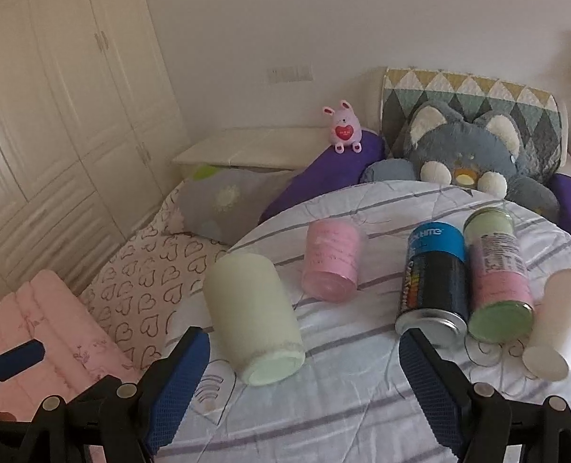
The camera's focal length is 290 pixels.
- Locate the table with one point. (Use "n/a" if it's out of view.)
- column 356, row 442
